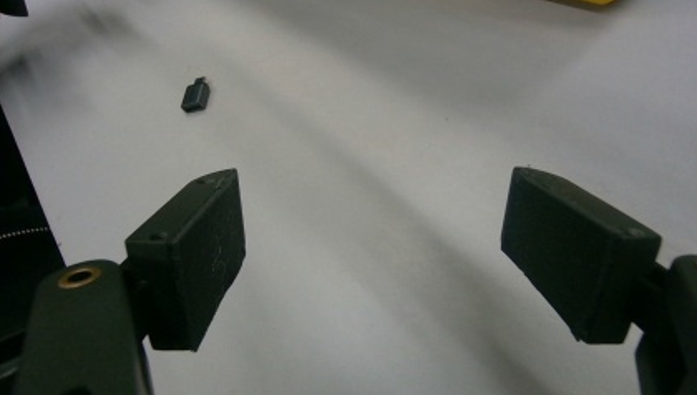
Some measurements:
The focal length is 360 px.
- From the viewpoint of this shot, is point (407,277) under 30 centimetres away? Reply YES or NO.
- YES.
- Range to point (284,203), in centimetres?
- 17.1 centimetres.
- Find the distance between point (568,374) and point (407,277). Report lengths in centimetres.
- 5.7 centimetres.
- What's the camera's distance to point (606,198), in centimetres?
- 13.3 centimetres.
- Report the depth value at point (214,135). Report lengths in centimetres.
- 21.1 centimetres.
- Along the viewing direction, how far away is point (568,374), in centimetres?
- 10.8 centimetres.
